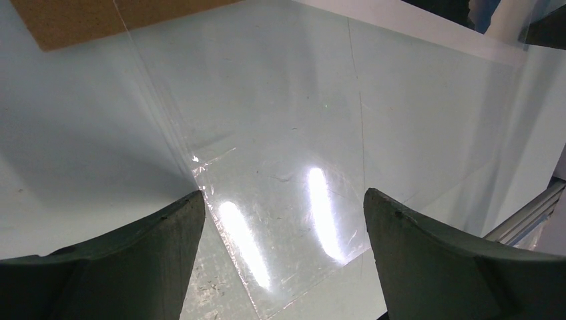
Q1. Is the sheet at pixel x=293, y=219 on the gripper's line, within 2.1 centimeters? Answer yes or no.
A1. no

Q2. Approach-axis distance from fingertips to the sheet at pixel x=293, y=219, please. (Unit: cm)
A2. 1.4 centimeters

